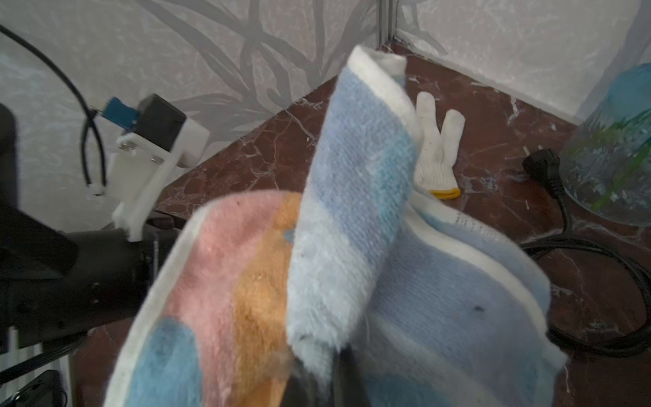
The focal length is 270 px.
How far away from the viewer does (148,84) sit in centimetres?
40.1

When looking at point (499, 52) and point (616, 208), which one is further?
point (499, 52)

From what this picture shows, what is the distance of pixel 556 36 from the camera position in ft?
1.246

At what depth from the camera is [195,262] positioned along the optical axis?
0.111 metres

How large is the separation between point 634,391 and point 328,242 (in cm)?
34.2

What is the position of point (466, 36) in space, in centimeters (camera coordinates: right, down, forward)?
(25.4, -28.1, 47.7)

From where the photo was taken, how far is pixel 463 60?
50.4cm

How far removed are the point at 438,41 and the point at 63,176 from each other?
691 millimetres

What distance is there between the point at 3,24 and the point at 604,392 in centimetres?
69.4

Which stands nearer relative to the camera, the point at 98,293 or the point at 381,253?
the point at 381,253

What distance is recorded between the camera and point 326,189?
0.276 ft

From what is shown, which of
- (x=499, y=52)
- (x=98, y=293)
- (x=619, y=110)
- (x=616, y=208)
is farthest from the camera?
(x=499, y=52)

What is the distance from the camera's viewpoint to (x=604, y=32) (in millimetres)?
342

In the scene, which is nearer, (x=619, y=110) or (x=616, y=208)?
(x=619, y=110)

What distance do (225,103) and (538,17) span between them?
510 millimetres

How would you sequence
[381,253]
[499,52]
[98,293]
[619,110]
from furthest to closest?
1. [499,52]
2. [619,110]
3. [98,293]
4. [381,253]

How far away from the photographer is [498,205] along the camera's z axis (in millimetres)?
347

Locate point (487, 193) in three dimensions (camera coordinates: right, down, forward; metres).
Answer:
(0.213, -0.013, 0.358)

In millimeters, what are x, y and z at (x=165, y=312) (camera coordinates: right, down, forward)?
(-59, 37, 100)

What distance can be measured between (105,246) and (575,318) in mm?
408

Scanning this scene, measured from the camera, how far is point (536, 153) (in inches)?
13.31

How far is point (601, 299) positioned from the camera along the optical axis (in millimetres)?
280

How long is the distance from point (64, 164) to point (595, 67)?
0.777m
